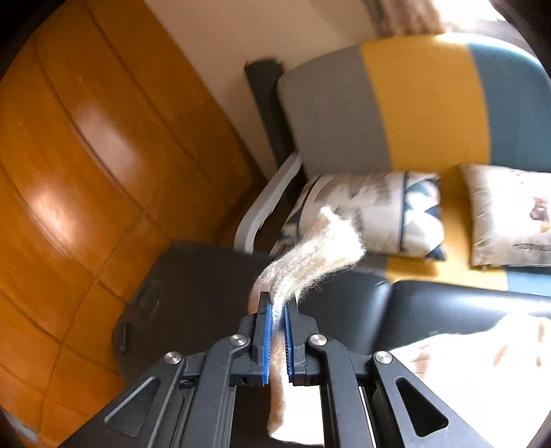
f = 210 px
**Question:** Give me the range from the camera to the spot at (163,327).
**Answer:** 53.2 centimeters

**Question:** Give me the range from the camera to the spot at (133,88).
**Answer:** 65.7 centimeters

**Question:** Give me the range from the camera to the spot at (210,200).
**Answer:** 110.6 centimeters

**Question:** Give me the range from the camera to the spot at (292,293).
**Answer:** 11.6 centimeters

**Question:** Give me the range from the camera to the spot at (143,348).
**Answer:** 51.2 centimeters

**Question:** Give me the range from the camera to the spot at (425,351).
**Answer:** 21.1 centimeters

